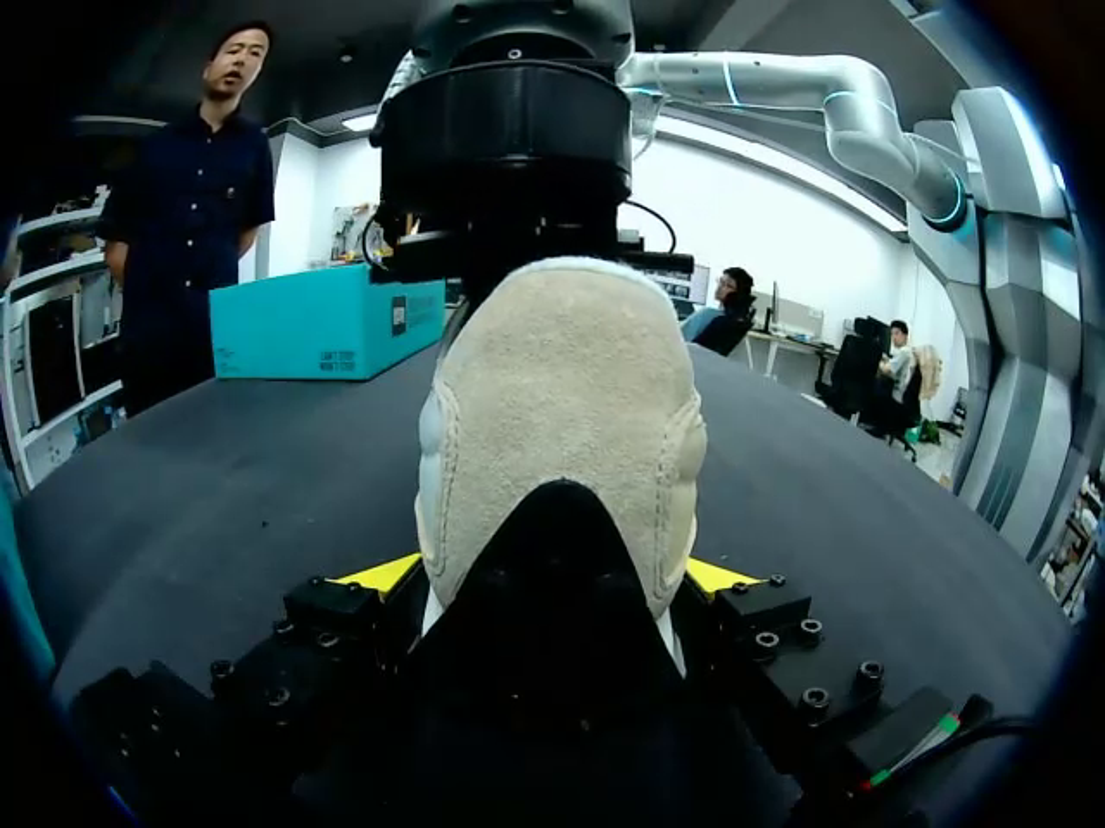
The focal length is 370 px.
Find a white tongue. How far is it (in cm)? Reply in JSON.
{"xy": [565, 380], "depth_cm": 7.4}
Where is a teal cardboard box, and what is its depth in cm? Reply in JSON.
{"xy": [316, 323], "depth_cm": 36.5}
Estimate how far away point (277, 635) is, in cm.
5.1
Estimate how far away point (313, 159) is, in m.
2.355
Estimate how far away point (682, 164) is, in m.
2.536
